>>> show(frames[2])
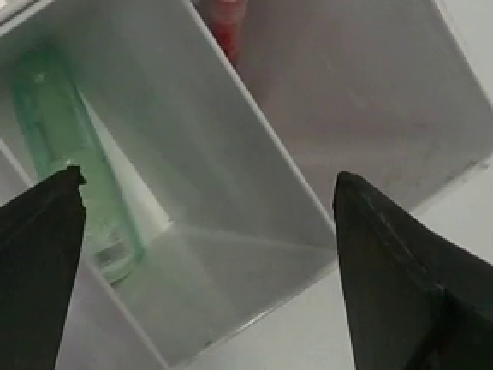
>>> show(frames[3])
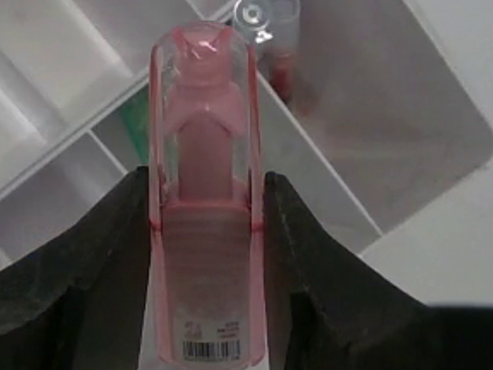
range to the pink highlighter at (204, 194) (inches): 5.3
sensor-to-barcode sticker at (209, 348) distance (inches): 5.9
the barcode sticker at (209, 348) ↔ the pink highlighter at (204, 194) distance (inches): 1.5
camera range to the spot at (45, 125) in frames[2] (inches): 9.4
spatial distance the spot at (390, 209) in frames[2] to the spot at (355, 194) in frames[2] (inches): 0.4
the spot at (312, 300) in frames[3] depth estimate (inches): 3.2
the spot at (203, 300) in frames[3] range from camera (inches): 5.7
